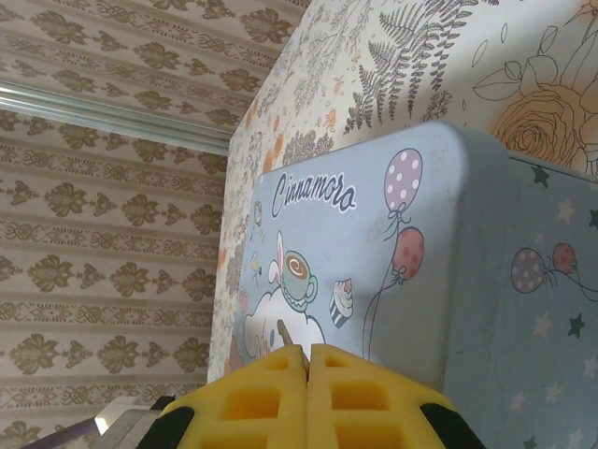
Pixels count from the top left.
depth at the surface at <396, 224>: 4 in
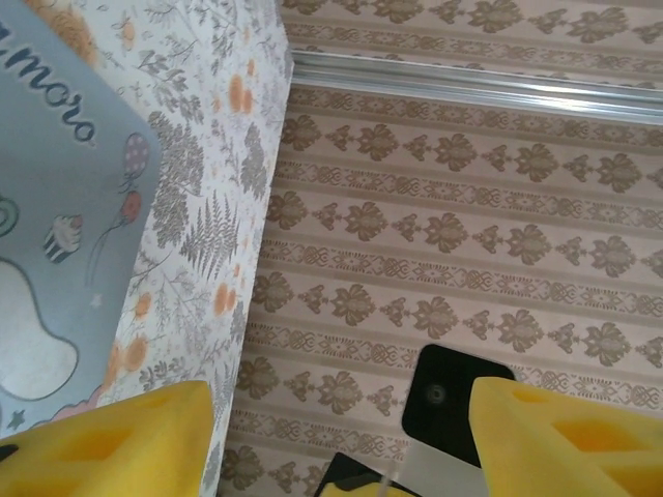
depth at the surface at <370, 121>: 28 in
